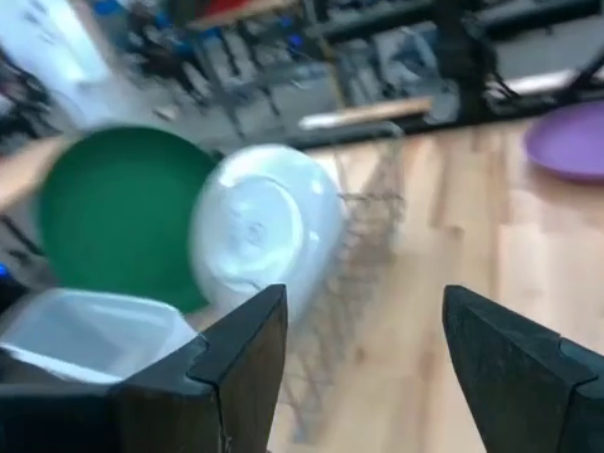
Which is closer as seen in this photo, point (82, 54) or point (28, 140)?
point (28, 140)

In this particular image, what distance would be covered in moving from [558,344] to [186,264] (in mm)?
518

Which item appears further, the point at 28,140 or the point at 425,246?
the point at 28,140

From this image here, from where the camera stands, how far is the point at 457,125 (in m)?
0.703

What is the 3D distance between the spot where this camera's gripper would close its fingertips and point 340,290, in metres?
0.382

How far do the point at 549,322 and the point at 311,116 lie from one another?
132.68 inches

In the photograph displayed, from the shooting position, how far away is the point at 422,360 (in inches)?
14.63

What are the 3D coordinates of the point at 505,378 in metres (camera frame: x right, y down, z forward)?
(0.038, 0.028, 0.073)

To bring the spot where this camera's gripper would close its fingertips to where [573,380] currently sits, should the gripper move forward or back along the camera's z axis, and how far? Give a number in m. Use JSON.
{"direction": "back", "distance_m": 0.052}

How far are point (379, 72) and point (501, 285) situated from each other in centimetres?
303.7

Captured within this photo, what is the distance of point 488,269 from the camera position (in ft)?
1.405

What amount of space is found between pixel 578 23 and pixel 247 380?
1282mm

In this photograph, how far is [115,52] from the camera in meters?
4.964

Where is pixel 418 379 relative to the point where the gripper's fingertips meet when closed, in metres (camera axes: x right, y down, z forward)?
(0.087, 0.117, 0.250)

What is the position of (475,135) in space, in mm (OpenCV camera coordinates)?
(290, -153, 665)

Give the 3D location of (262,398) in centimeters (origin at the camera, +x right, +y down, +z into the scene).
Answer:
(-0.8, 3.4, 8.1)

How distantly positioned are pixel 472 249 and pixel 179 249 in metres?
0.368

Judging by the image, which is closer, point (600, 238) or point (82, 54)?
point (600, 238)

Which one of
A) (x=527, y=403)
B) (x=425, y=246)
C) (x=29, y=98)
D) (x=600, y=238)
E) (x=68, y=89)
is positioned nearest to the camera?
(x=527, y=403)

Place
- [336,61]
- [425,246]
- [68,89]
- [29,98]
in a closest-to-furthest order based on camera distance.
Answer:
1. [425,246]
2. [336,61]
3. [29,98]
4. [68,89]

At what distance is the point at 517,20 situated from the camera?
3.082 ft

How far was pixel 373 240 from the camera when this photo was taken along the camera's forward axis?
0.537 meters

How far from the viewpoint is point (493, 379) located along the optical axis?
76 millimetres

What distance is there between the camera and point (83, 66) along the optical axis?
4.872 m

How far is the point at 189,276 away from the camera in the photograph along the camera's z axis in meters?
0.546

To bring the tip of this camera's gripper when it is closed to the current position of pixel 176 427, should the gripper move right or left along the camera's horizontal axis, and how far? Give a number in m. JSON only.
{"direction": "left", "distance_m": 0.031}

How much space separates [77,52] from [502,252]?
554.2cm
